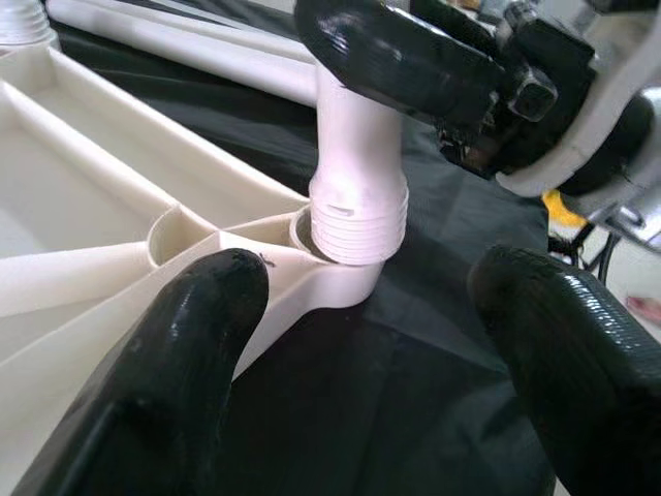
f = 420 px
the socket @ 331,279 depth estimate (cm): 23.4
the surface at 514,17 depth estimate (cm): 12.9
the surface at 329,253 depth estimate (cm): 22.8
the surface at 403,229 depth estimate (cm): 23.2
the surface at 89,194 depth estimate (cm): 26.5
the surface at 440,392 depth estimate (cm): 22.3
